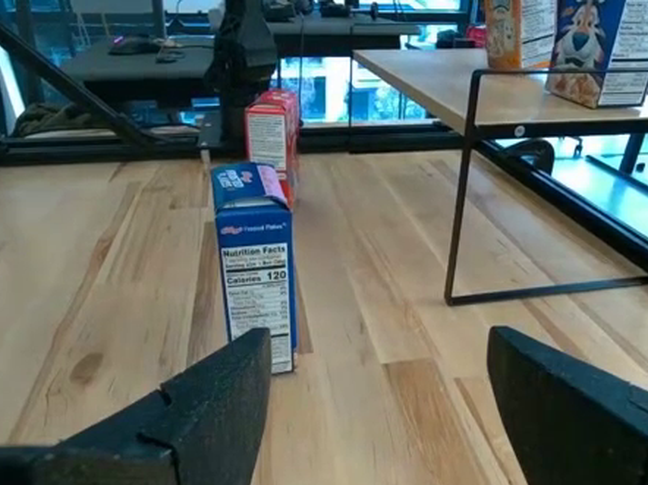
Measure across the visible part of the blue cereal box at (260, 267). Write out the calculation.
True size: about 4.0 cm
Endpoints: (220, 272), (292, 264)
Size in the image = sqrt((292 - 220)^2 + (272 - 264)^2) = 72 px
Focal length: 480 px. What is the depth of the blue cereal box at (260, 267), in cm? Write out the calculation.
Distance from the camera = focal length * true size / size in the image = 480 * 4.0 / 72 = 26.7 cm
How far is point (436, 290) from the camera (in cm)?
41.0
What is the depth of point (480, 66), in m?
0.535
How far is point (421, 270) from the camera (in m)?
0.438
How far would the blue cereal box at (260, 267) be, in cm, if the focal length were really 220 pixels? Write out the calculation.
Distance from the camera = focal length * true size / size in the image = 220 * 4.0 / 72 = 12.2 cm
